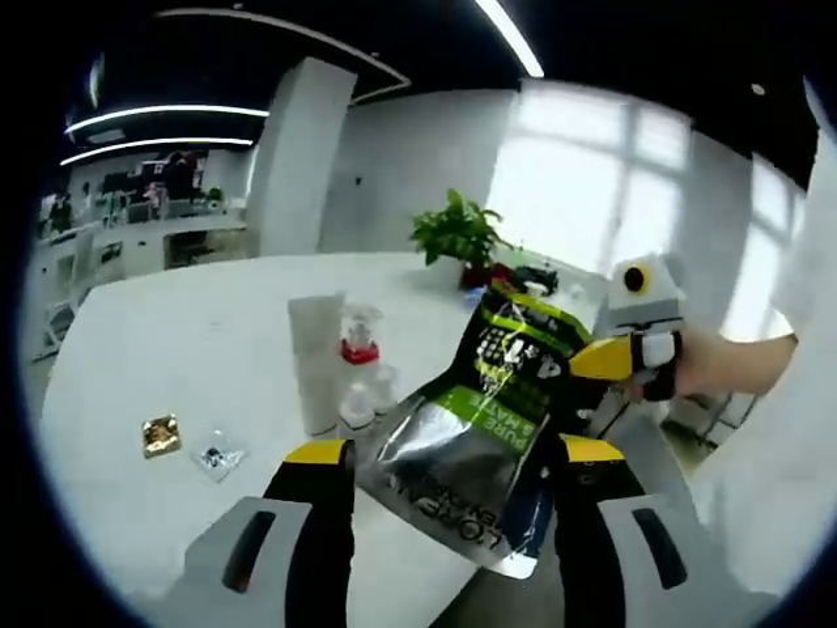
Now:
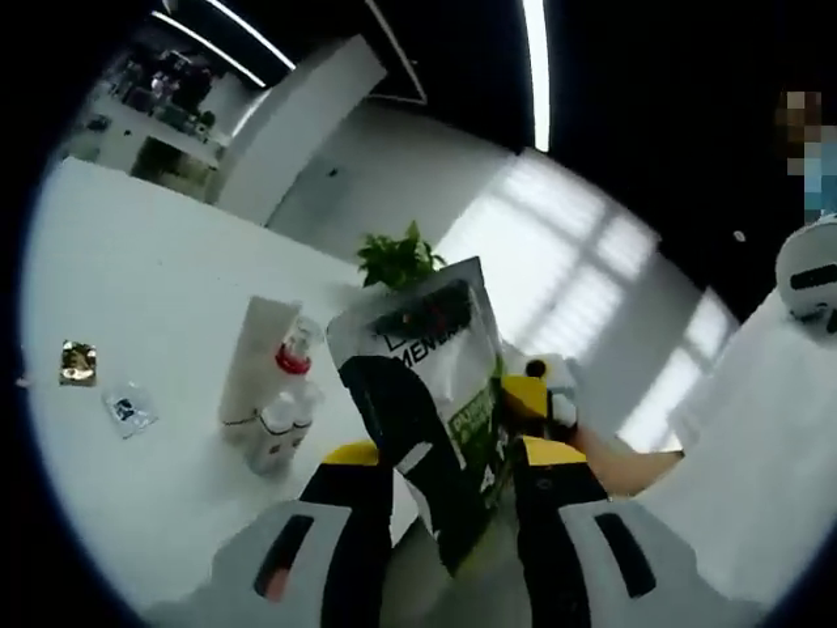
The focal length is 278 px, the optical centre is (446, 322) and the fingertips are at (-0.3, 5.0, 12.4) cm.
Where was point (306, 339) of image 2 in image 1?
[364, 324]
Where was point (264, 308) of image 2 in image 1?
[305, 307]
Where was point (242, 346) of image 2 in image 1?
[299, 354]
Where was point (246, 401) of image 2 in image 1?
[324, 406]
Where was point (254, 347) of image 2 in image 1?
[309, 350]
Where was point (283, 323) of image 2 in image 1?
[332, 317]
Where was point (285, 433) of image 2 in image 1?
[368, 425]
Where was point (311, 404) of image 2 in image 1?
[389, 385]
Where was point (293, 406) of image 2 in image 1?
[367, 393]
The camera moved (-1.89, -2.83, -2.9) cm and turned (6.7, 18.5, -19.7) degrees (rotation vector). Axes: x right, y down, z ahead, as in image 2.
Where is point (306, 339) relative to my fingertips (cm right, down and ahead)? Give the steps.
Same point in image 1: (364, 324)
Lens distortion: too large to triangulate
Depth: about 25.3 cm
Right of the camera: about -14.0 cm
Down from the camera: about 1.7 cm
Offset = (right, down, depth) - fingertips = (-14.0, 1.7, 25.3) - (-0.3, 5.0, 12.4) = (-13.7, -3.3, 12.9) cm
Between the fingers? no
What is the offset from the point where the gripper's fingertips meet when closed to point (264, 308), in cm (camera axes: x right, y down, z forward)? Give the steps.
Same point in image 1: (305, 307)
Lens distortion: too large to triangulate
Depth: about 19.7 cm
Right of the camera: about -15.3 cm
Down from the camera: about -1.2 cm
Offset = (right, down, depth) - fingertips = (-15.3, -1.2, 19.7) - (-0.3, 5.0, 12.4) = (-15.0, -6.2, 7.3) cm
Between the fingers? no
